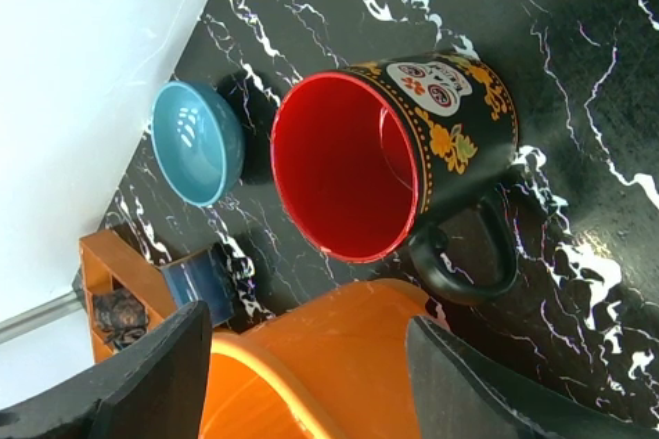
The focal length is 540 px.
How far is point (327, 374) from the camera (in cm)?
31.6
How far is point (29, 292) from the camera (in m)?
0.908
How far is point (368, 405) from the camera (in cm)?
31.3
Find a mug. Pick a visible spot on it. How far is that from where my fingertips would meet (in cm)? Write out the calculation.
Where the fingertips would meet: at (302, 323), depth ≈ 14.9 cm
Mug: at (388, 146), depth ≈ 38.0 cm
Forward = object depth − fingertip depth = 38.0 − 14.9 = 23.1 cm
Right of the fingertips ≈ 5.8 cm
Down from the fingertips ≈ -9.4 cm
Distance = √(forward² + right² + down²) = √(23.1² + 5.8² + (-9.4)²) = 25.6 cm
